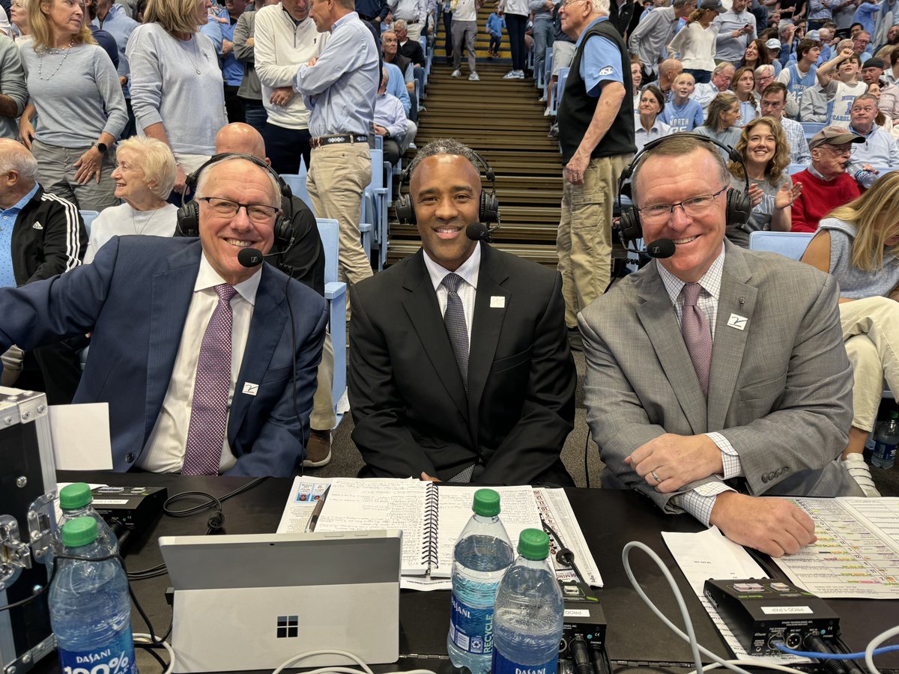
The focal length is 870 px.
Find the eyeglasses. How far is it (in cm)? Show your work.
Location: (687, 206)
Edge pixels: (640, 217), (727, 189)
Size in pixels = √((727 − 640)² + (217 − 189)²) = 91 px
Physical size ≈ 16.0 cm
Distance from the camera = focal length × physical size / size in pixels = 870 × 16.0 / 91 = 153.0 cm
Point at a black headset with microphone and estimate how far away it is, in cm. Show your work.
Location: (733, 197)
Edge pixels: (616, 197), (748, 184)
Size in pixels = √((748 − 616)² + (197 − 184)²) = 133 px
Physical size ≈ 25.1 cm
Distance from the camera = focal length × physical size / size in pixels = 870 × 25.1 / 133 = 164.2 cm
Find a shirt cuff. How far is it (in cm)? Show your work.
Location: (700, 499)
Edge pixels: (679, 507), (729, 487)
Size in pixels = √((729 − 679)² + (507 − 487)²) = 54 px
Physical size ≈ 7.9 cm
Distance from the camera = focal length × physical size / size in pixels = 870 × 7.9 / 54 = 127.3 cm
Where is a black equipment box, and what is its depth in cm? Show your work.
Location: (770, 614)
Edge pixels: (706, 596), (839, 628)
Size in pixels = √((839 − 706)² + (628 − 596)²) = 137 px
Physical size ≈ 16.5 cm
Distance from the camera = focal length × physical size / size in pixels = 870 × 16.5 / 137 = 104.8 cm
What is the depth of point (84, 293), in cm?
163.7
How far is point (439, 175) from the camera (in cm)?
174.7
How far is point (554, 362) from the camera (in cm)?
171.6
